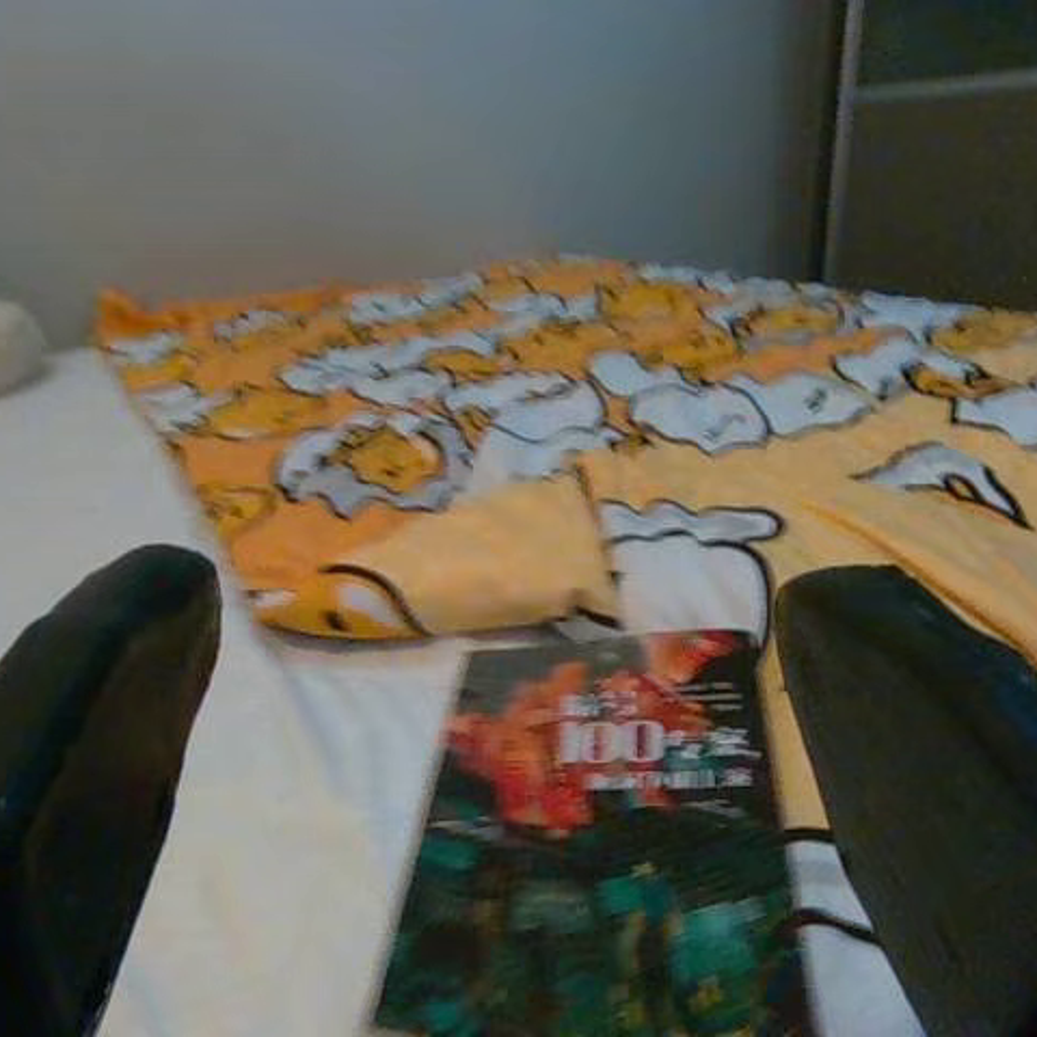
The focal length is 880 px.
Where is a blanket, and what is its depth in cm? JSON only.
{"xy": [510, 409], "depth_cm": 80.0}
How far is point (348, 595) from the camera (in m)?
0.499
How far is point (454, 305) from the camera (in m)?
1.203
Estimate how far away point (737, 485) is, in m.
0.548
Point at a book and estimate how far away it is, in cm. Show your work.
Location: (601, 886)
Edges: (422, 833), (778, 833)
Apparent size = 778 - 422 = 356 px
Actual size ≈ 14.1 cm
Depth = focal length · actual size / apparent size = 880 · 14.1 / 356 = 34.9 cm
